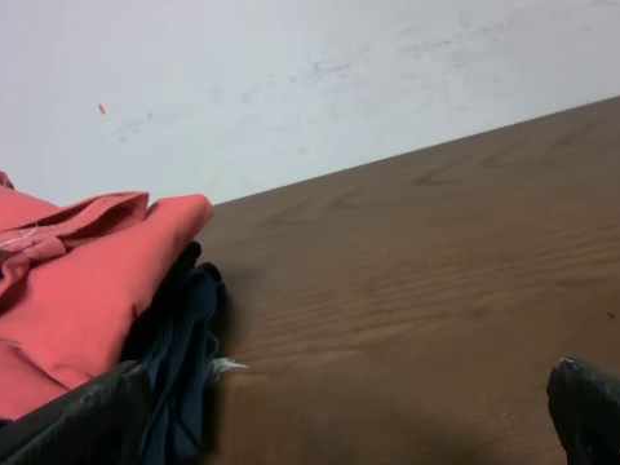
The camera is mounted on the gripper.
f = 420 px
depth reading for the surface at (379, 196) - 52 cm
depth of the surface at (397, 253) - 41 cm
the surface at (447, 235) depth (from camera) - 41 cm
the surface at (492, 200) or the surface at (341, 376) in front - The surface at (341, 376)
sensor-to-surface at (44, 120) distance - 56 cm
